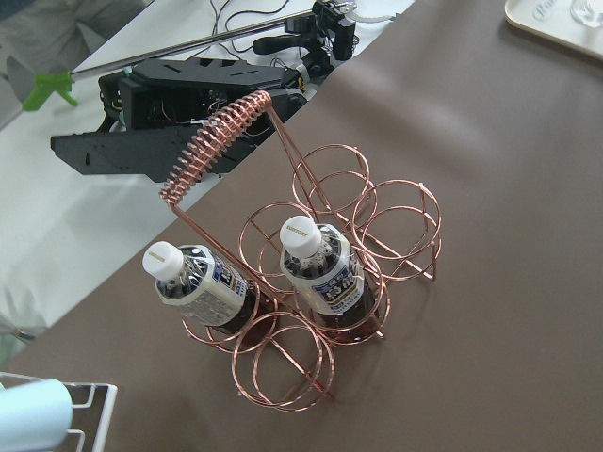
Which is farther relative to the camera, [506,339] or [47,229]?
[47,229]

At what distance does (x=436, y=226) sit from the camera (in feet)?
1.726

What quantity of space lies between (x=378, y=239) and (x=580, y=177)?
0.798 feet

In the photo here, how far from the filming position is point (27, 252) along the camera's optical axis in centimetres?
87.2

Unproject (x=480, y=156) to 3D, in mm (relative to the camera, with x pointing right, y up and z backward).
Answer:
(226, 91, -556)

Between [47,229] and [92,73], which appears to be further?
[92,73]

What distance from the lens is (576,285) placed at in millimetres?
461

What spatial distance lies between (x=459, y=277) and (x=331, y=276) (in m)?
0.210

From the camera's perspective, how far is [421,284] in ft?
1.673

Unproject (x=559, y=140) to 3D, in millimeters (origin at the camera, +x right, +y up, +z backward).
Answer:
(314, 107, -534)

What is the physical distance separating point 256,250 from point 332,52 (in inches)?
15.67

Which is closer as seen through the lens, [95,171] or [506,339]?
[506,339]

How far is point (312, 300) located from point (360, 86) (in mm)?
400

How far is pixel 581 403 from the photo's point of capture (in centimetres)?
41.6

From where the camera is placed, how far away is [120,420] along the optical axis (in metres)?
0.545

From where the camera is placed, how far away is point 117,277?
0.644 meters

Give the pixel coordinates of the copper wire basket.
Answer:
(216, 145)

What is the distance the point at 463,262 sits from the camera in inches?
19.96
